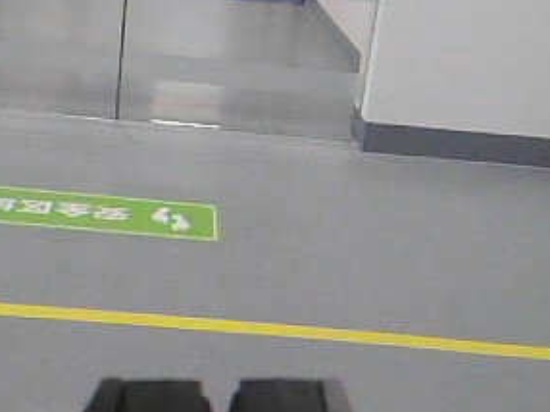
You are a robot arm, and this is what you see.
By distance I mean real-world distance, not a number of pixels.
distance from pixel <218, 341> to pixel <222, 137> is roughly 149 cm
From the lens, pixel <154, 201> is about 274 cm away.
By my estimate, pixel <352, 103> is 351 cm from the camera.
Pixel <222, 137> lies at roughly 341 cm from the camera.
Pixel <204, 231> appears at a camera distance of 257 cm.
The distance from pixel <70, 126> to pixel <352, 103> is 104 cm.
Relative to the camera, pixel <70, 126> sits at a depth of 332 cm.
